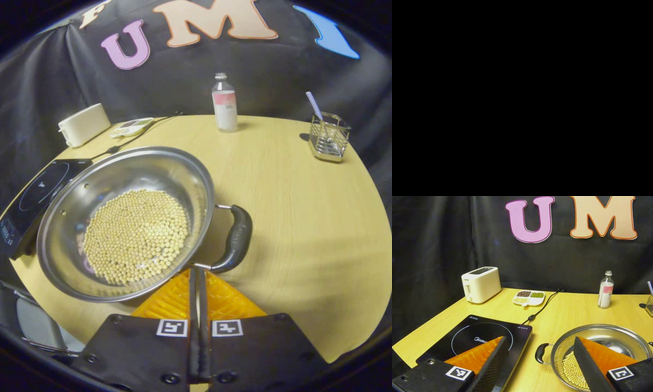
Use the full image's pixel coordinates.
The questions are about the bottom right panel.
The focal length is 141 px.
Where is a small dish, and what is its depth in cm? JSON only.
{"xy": [528, 297], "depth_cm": 72.5}
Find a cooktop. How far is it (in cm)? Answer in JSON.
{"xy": [479, 339], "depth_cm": 35.5}
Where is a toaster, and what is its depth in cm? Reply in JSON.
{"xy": [480, 283], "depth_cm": 65.9}
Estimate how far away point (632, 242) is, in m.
0.598
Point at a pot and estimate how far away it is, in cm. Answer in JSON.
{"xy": [619, 338], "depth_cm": 34.3}
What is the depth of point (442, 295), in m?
0.679
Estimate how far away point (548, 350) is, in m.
0.380
